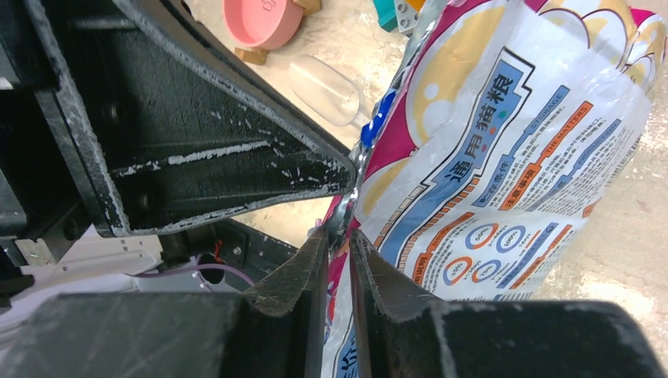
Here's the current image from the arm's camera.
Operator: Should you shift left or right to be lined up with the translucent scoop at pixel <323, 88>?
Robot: left
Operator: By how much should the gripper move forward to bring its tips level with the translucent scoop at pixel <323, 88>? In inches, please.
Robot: 13.6 in
